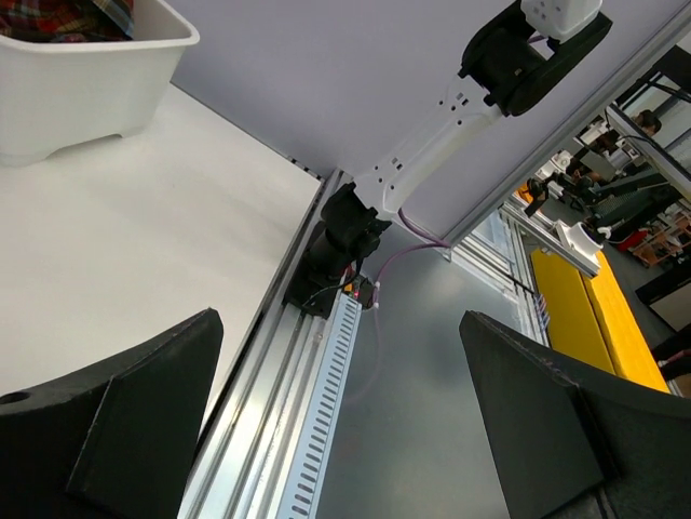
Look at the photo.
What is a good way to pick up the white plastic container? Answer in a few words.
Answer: Grip it by the rim
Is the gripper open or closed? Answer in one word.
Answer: Open
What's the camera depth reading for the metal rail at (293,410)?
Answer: Approx. 483 millimeters.
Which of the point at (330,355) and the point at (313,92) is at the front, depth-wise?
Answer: The point at (330,355).
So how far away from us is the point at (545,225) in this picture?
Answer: Approx. 1401 millimeters.
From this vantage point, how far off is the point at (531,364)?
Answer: Approx. 93 millimeters.
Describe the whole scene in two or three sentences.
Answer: Two dark gripper fingers frame a tilted view of a white work surface, with a white container holding plaid fabric at the upper left. A white and black robot arm is mounted by a metal rail in the middle, with a thin purple cable running near it. To the right, beyond a pale panel, there is a bright yellow object and a cluttered room with a person in the background.
